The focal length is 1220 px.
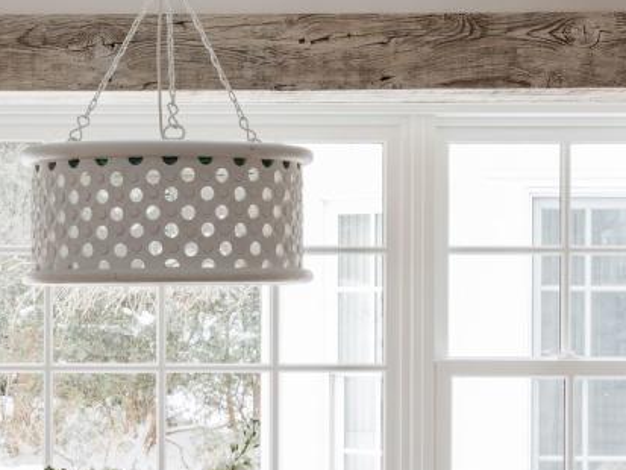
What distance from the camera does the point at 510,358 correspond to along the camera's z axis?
3.62 m

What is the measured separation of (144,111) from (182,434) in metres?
0.94

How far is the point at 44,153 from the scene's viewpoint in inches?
66.8

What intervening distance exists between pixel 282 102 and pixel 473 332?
0.90 m

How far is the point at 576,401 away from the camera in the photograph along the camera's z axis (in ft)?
12.0

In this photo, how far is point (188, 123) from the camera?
11.4 feet

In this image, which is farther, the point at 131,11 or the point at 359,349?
the point at 359,349

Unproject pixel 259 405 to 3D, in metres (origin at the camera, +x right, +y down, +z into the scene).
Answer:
(-0.15, 0.50, 3.54)

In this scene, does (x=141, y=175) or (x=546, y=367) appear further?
(x=546, y=367)

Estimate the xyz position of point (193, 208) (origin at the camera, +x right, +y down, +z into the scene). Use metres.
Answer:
(-0.16, -0.04, 1.66)

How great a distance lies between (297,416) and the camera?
3.57 meters

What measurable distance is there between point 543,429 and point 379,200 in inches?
32.5

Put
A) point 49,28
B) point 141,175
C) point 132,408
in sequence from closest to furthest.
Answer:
1. point 141,175
2. point 49,28
3. point 132,408

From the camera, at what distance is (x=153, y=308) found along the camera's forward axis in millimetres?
3502

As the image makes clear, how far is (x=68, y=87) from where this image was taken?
114 inches

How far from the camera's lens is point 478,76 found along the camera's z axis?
3.01 meters

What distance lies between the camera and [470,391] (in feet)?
11.9

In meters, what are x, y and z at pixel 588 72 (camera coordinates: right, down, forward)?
(0.66, -0.39, 3.03)

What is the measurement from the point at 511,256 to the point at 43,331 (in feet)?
4.54

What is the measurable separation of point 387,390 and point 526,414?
1.41 feet

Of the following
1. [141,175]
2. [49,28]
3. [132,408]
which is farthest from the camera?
[132,408]

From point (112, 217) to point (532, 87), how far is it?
1.62 meters

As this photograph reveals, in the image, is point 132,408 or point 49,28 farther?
point 132,408
